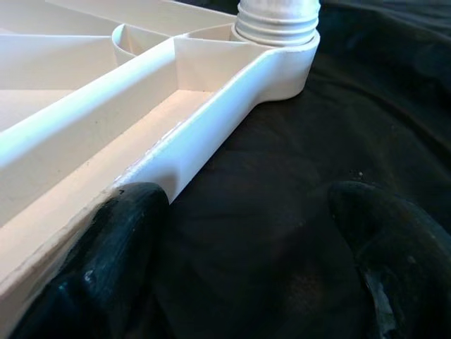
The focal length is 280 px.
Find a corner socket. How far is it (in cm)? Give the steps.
Location: (278, 42)
Edge pixels: (235, 23), (317, 23)
Span in pixels = 317 - 235 = 82 px
Actual span ≈ 4.7 cm
Distance = focal length · actual span / span in pixels = 280 · 4.7 / 82 = 16.0 cm
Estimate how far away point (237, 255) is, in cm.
10.2
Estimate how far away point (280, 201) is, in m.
0.12
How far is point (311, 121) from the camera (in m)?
0.17
